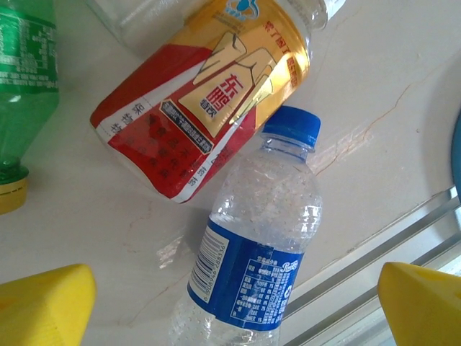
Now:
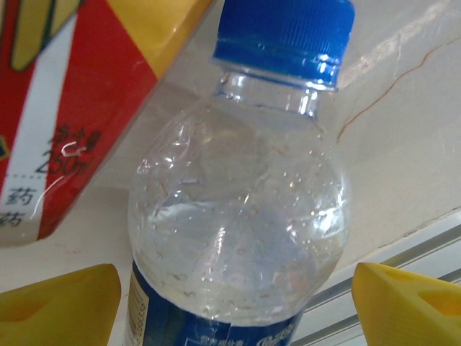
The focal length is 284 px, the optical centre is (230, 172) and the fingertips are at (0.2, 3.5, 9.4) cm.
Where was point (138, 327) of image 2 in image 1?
[216, 263]
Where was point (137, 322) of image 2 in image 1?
[216, 259]
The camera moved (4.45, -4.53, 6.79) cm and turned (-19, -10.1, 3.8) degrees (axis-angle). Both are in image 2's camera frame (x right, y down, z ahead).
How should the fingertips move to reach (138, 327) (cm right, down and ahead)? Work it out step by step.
Match in image 1: (216, 263)
Lens distortion: small
Corrected for the turn = (216, 263) rotated by (19, 10.1, -3.8) degrees = (269, 165)
Parallax in y = 165 - 327 = -162 px
Pixels from centre = 165 - 172 = -7 px
Depth = (focal length * move down - pixels from centre * move ahead) / parallax = (284 * (-4.53) - (-7) * 6.79) / (-162) = (-1286.52 - (-47.53)) / (-162) = -1238.99 / (-162) = 7.6 cm
Right of the camera = (x - centre x) * depth / focal length = (138 - 230) * 7.6 / 284 = -2.5 cm
Down from the camera = (y - centre y) * depth / focal length = (327 - 172) * 7.6 / 284 = 4.1 cm
From the fingertips = (right, down, depth) - fingertips = (-2.5, 4.1, 7.6) - (0.2, 3.5, 9.4) = (-2.7, 0.6, -1.8) cm
Between the fingers? maybe
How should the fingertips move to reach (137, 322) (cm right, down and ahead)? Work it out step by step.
Match in image 1: (216, 259)
Lens distortion: small
Corrected for the turn = (216, 259) rotated by (19, 10.1, -3.8) degrees = (269, 161)
Parallax in y = 161 - 322 = -161 px
Pixels from centre = 161 - 172 = -11 px
Depth = (focal length * move down - pixels from centre * move ahead) / parallax = (284 * (-4.53) - (-11) * 6.79) / (-161) = (-1286.52 - (-74.69)) / (-161) = -1211.83 / (-161) = 7.5 cm
Right of the camera = (x - centre x) * depth / focal length = (137 - 230) * 7.5 / 284 = -2.5 cm
Down from the camera = (y - centre y) * depth / focal length = (322 - 172) * 7.5 / 284 = 4.0 cm
From the fingertips = (right, down, depth) - fingertips = (-2.5, 4.0, 7.5) - (0.2, 3.5, 9.4) = (-2.7, 0.5, -1.9) cm
Between the fingers? maybe
